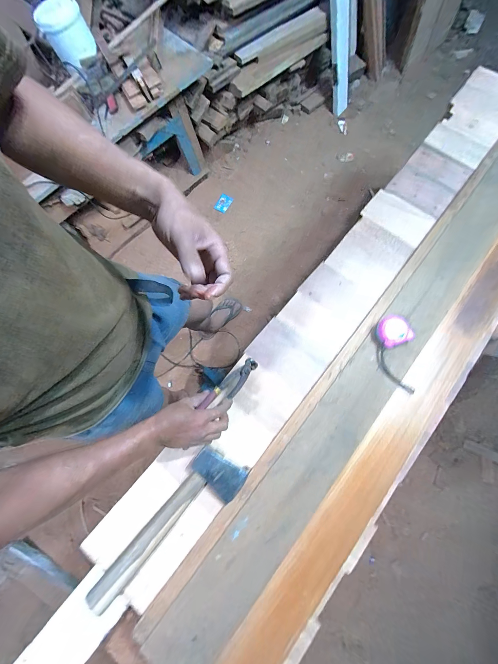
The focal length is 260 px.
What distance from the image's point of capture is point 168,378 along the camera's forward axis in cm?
130.8

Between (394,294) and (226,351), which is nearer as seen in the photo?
(394,294)

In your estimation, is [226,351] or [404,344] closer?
[404,344]

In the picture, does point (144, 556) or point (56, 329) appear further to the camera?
point (144, 556)

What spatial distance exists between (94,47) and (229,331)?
4.554ft

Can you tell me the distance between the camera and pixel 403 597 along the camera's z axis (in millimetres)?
1271

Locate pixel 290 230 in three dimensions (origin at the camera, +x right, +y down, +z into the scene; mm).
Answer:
(256, -633, 1586)

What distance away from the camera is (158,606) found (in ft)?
1.60

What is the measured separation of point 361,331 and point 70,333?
0.58 metres

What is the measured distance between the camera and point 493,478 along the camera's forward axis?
1.36 m

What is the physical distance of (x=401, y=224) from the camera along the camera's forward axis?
2.367 feet

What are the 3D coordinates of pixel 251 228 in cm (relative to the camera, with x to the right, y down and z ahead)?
(1.9, -67.4, 165.7)

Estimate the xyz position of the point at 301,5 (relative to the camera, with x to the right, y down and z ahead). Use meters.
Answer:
(0.286, -1.782, 1.393)

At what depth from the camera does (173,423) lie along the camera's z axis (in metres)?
0.45

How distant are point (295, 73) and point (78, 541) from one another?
2834 millimetres

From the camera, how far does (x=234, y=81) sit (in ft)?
4.33

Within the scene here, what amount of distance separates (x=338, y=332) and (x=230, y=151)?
1595 millimetres

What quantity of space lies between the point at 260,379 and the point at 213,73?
1.56 metres

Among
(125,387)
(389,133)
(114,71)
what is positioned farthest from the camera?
(389,133)

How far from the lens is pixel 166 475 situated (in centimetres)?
56.0

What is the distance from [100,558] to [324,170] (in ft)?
6.97

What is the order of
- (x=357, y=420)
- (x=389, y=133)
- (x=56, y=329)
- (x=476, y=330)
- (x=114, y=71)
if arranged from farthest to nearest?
(x=389, y=133) → (x=114, y=71) → (x=476, y=330) → (x=357, y=420) → (x=56, y=329)

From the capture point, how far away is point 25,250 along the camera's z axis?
0.21m
